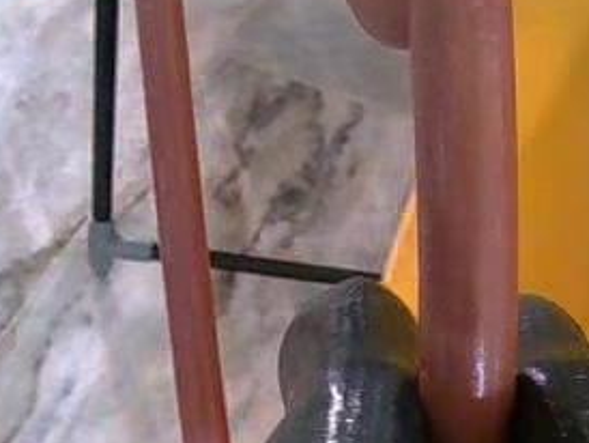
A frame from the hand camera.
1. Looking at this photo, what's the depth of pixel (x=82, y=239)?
Roughly 0.851 metres
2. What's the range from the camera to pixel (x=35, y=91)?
Roughly 0.926 metres
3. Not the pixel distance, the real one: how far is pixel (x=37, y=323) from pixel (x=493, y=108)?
Roughly 0.782 metres
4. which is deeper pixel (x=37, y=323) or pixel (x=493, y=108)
Pixel (x=37, y=323)
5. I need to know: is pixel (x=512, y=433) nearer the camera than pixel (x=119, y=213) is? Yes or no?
Yes
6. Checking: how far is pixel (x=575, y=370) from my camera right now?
Roughly 0.070 metres
